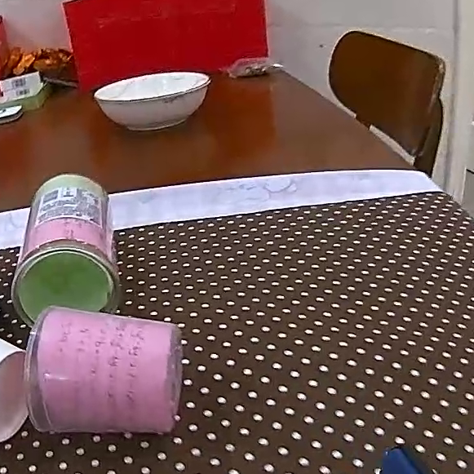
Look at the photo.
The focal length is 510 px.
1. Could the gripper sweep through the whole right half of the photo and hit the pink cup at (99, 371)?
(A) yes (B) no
B
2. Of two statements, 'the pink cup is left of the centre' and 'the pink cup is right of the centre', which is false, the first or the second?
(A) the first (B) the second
B
